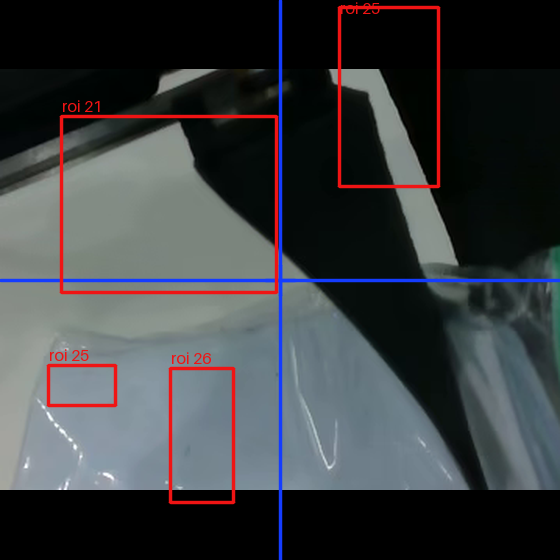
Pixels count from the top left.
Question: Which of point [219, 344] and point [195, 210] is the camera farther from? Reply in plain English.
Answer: Given point [219, 344] and point [195, 210], the farther one from the lens is point [195, 210].

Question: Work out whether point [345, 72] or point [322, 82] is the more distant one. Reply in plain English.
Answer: Of the two, point [345, 72] and point [322, 82], the farther is point [345, 72].

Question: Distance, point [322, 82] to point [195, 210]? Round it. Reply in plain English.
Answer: The 3D distance between point [322, 82] and point [195, 210] comes to 22 cm.

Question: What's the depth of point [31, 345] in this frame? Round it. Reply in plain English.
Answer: Seen from the camera, point [31, 345] lies at a depth of 31 cm.

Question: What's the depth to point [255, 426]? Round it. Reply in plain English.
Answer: Seen from the camera, point [255, 426] lies at a depth of 27 cm.

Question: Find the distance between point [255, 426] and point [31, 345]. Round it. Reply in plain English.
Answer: The real-world distance between point [255, 426] and point [31, 345] is approximately 9 cm.

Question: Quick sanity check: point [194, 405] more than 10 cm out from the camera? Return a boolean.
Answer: true

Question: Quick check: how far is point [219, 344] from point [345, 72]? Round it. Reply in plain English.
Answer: Point [219, 344] and point [345, 72] are 15 cm apart.

